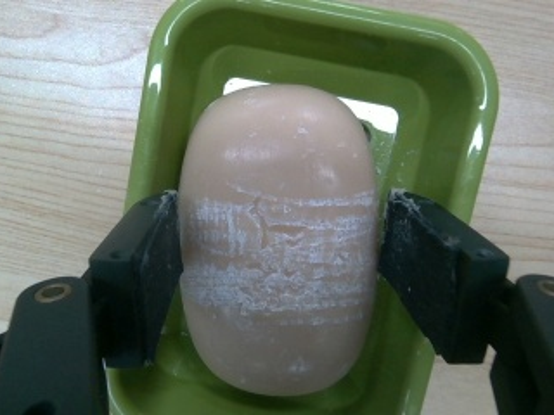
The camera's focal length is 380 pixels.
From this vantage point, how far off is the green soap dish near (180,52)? 3.9 inches.
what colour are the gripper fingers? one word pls Black
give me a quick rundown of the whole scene A smooth, rounded pinkish-beige bar that looks like soap sits in a shallow green dish, with whitish scuff marks across its middle. Two dark gripper fingers are on either side of it. The dish rests on a light surface with a wood-grain look.
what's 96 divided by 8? 96 divided by 8 is 12.
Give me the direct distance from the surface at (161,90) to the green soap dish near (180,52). approx 0.5 inches
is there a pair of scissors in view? No, no scissors here.
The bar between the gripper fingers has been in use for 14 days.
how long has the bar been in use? The bar has been in use for 14 days.
